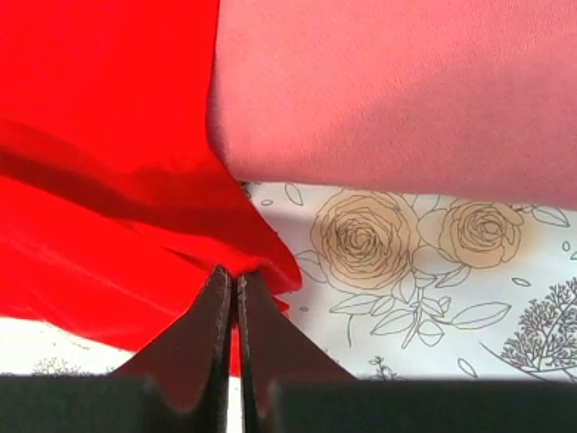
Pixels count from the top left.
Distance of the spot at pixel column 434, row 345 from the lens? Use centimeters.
It's 22.0 centimeters away.
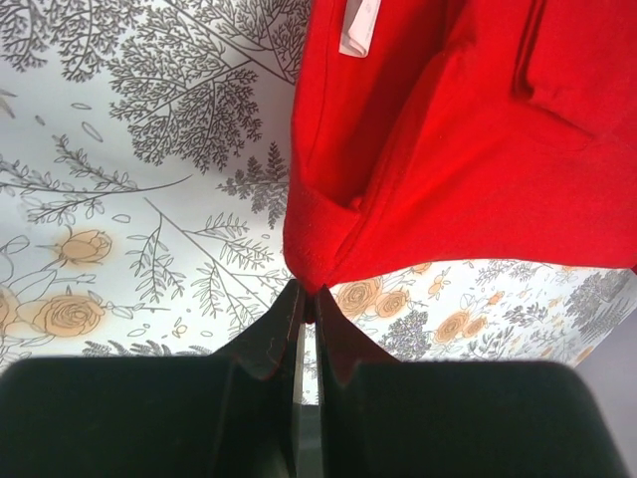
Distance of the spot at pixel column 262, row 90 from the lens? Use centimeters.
It's 16.5 centimeters away.
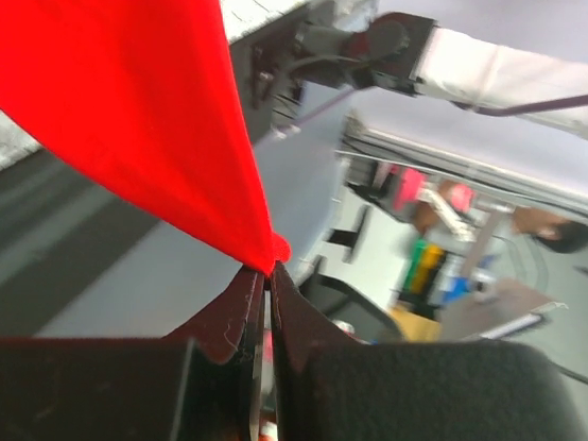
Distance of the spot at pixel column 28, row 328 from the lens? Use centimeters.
It's 26.5 centimeters away.
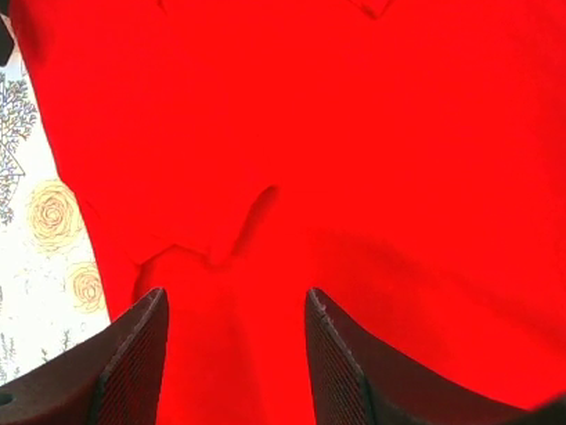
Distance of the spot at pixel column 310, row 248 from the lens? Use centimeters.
It's 24.4 centimeters away.
